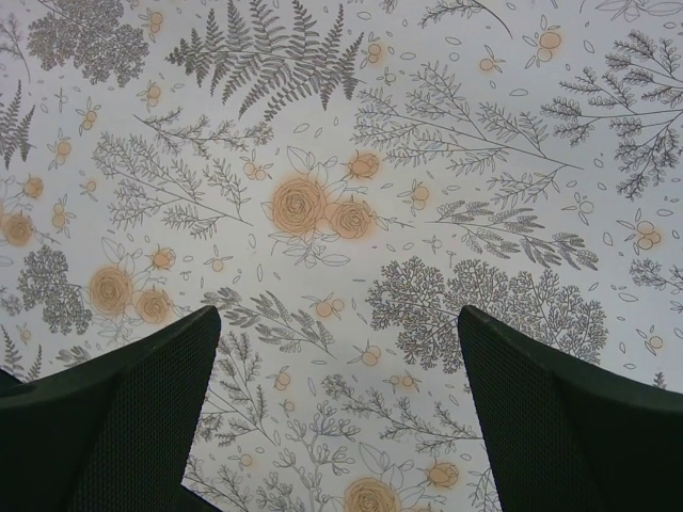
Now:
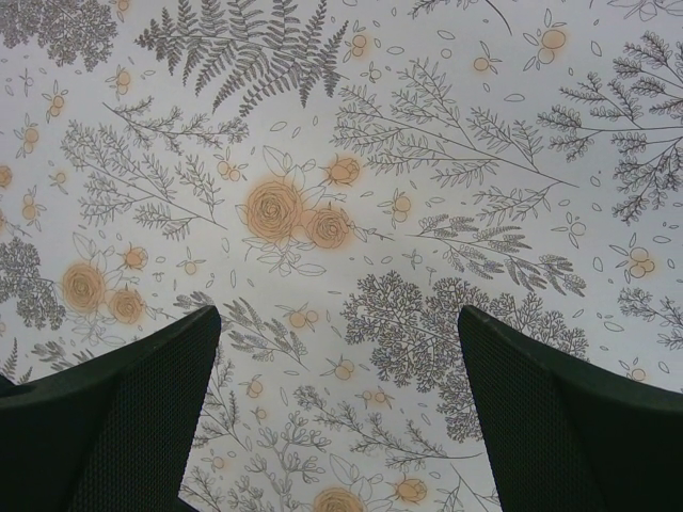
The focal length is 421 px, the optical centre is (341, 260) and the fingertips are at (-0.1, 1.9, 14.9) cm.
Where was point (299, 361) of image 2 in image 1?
[326, 350]
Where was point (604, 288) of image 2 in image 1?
[616, 261]
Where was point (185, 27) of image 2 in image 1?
[212, 44]
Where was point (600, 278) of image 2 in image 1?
[611, 252]
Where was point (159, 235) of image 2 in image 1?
[187, 235]
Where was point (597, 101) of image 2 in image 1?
[593, 92]
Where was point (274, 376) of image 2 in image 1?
[302, 366]
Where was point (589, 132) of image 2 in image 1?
[589, 119]
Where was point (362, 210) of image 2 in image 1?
[383, 201]
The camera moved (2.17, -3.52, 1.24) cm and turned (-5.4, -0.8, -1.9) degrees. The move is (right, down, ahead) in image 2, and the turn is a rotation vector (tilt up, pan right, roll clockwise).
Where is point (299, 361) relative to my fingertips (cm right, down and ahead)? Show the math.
In image 1: (326, 350)
Lens distortion: small
With the camera's turn undone = (326, 350) rotated by (5.4, 0.8, 1.9) degrees = (330, 309)
Disparity in y = 309 - 361 = -52 px
Pixels from centre = 309 - 260 = 49 px
Depth = (focal length · move down - pixels from centre · move ahead) / disparity = (421 · (-3.52) - 49 · 1.24) / (-52) = (-1481.92 - 60.76) / (-52) = -1542.68 / (-52) = 29.7 cm
Right of the camera = (x - centre x) · depth / focal length = (299 - 341) · 29.7 / 421 = -3.0 cm
Down from the camera = (y - centre y) · depth / focal length = (361 - 260) · 29.7 / 421 = 7.1 cm
From the fingertips = (right, down, depth) - fingertips = (-3.0, 7.1, 29.7) - (-0.1, 1.9, 14.9) = (-2.9, 5.2, 14.8) cm
Between the fingers? no
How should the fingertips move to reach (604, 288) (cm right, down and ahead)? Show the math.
In image 1: (616, 261)
Lens distortion: small
With the camera's turn undone = (616, 261) rotated by (5.4, 0.8, 1.9) degrees = (626, 230)
Disparity in y = 230 - 288 = -58 px
Pixels from centre = 230 - 260 = -30 px
Depth = (focal length · move down - pixels from centre · move ahead) / disparity = (421 · (-3.52) - (-30) · 1.24) / (-58) = (-1481.92 - (-37.2)) / (-58) = -1444.72 / (-58) = 24.9 cm
Right of the camera ≈ 15.8 cm
Down from the camera ≈ 1.7 cm
From the fingertips = (right, down, depth) - fingertips = (15.8, 1.7, 24.9) - (-0.1, 1.9, 14.9) = (15.9, -0.2, 10.0) cm
Between the fingers? no
